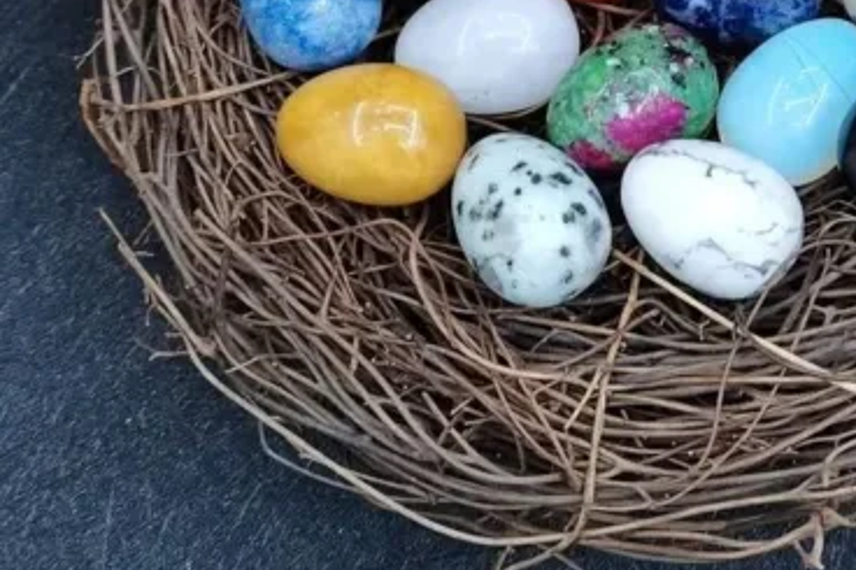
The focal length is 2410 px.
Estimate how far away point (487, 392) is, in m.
0.37
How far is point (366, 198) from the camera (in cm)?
38.2
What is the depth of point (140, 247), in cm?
41.1
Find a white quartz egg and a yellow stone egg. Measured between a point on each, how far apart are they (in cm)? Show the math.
White quartz egg: at (494, 43), depth ≈ 38.9 cm
Yellow stone egg: at (373, 133), depth ≈ 37.6 cm
Gap across the image ≈ 2.2 cm
Depth gap = 38.9 − 37.6 = 1.3 cm
Total distance = √(gap across the image² + depth gap²) = √(2.2² + 1.3²) = 2.6 cm
